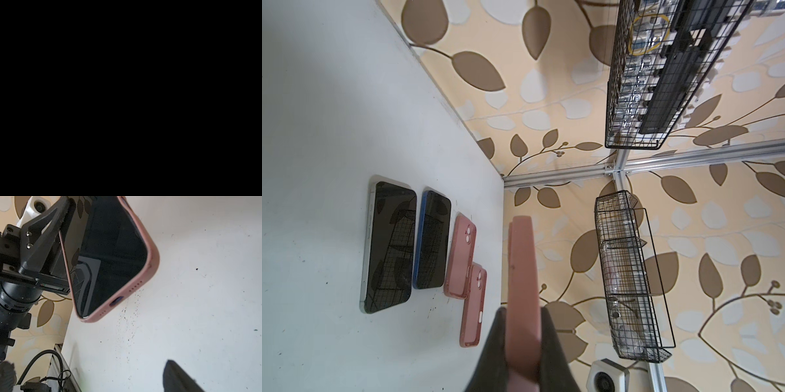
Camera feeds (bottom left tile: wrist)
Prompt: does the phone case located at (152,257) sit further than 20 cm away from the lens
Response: nope

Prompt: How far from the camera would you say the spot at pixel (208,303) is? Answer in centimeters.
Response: Approximately 29.9 cm.

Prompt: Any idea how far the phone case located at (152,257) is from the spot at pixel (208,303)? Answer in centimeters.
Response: Just about 21.4 cm.

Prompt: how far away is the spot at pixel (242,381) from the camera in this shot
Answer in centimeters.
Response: Around 25.4 cm.

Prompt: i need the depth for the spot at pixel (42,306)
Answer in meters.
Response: About 0.731 m.

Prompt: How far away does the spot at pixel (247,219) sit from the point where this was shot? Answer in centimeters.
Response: Estimated at 27.7 cm.

